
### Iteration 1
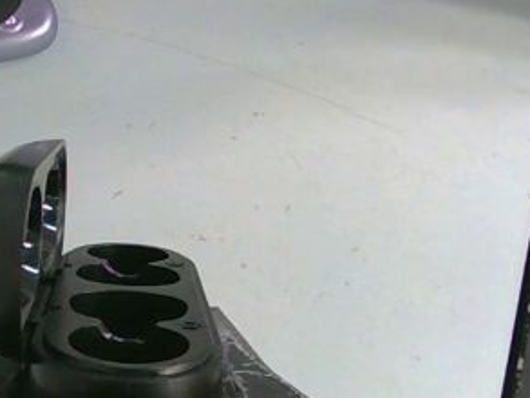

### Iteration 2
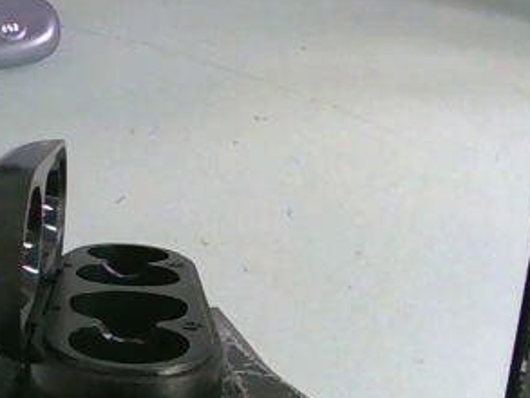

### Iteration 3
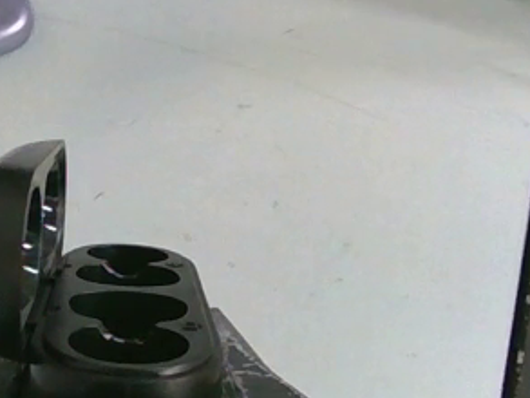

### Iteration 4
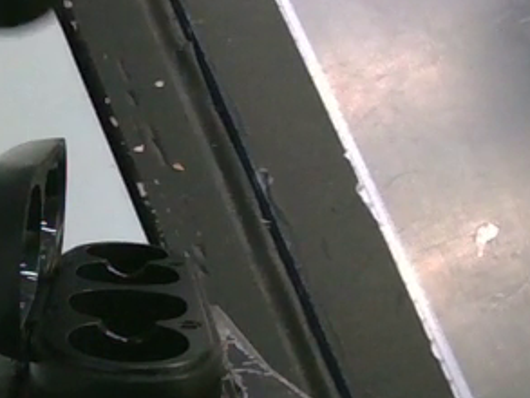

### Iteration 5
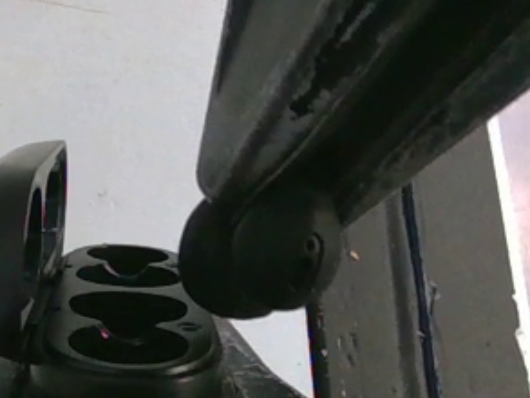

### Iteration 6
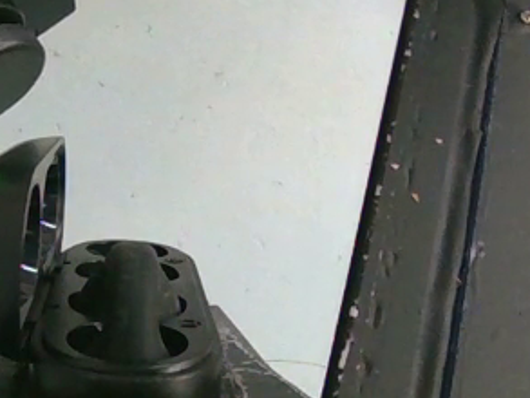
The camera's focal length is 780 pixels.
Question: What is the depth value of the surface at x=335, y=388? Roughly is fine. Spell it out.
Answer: Forty centimetres.

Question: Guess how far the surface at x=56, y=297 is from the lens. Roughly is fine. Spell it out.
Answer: Ten centimetres.

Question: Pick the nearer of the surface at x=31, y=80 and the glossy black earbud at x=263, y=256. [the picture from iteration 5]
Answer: The glossy black earbud at x=263, y=256.

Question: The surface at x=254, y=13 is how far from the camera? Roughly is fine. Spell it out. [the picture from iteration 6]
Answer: Forty-seven centimetres.

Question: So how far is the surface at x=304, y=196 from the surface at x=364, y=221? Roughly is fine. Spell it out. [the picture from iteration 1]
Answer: Four centimetres.

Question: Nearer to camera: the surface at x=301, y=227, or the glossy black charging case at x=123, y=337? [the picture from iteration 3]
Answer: The glossy black charging case at x=123, y=337.

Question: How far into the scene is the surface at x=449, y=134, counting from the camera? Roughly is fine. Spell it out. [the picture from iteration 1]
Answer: Fifty-three centimetres.

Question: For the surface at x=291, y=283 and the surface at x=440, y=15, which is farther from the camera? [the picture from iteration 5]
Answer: The surface at x=291, y=283.

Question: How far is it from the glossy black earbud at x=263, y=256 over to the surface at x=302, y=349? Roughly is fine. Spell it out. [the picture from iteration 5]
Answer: Twenty-nine centimetres.

